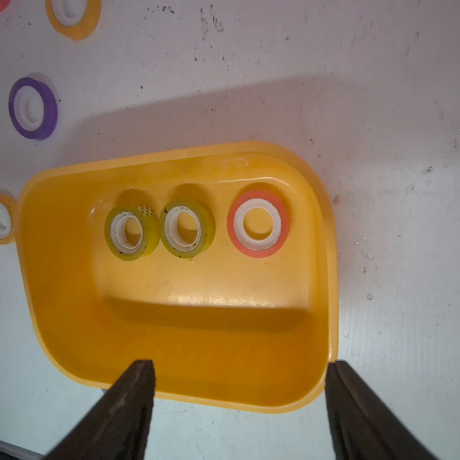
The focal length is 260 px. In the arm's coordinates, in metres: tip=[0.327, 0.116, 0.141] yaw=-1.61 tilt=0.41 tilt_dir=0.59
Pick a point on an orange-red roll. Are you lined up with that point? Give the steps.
Orange-red roll: pixel (258, 252)
Spot straight below the gripper: (287, 272)
Error right in the image ~ -0.024 m
Error up in the image ~ 0.017 m
Image right, in the arm's axes = (cos(yaw), sin(yaw)) = (cos(-1.61), sin(-1.61)) = (-0.039, -0.999)
Image up, in the arm's axes = (-sin(yaw), cos(yaw)) = (0.999, -0.039)
Move = error right * image right + error up * image up = -0.024 * (-0.039, -0.999) + 0.017 * (0.999, -0.039) = (0.018, 0.023) m
Goal = tip + move = (0.327, 0.116) + (0.018, 0.023) = (0.345, 0.139) m
Length of the move = sqrt(0.018**2 + 0.023**2) = 0.029 m
Lined up (within 0.02 m)? 0.029 >= 0.02, so no
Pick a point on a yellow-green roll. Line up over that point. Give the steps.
Yellow-green roll: pixel (148, 239)
Spot straight below the gripper: (287, 272)
Error right in the image ~ -0.123 m
Error up in the image ~ 0.023 m
Image right, in the arm's axes = (cos(yaw), sin(yaw)) = (cos(-1.61), sin(-1.61)) = (-0.039, -0.999)
Image up, in the arm's axes = (-sin(yaw), cos(yaw)) = (0.999, -0.039)
Move = error right * image right + error up * image up = -0.123 * (-0.039, -0.999) + 0.023 * (0.999, -0.039) = (0.028, 0.122) m
Goal = tip + move = (0.327, 0.116) + (0.028, 0.122) = (0.355, 0.238) m
Length of the move = sqrt(0.028**2 + 0.122**2) = 0.125 m
Lined up before the move (within 0.02 m)? 0.125 >= 0.02, so no
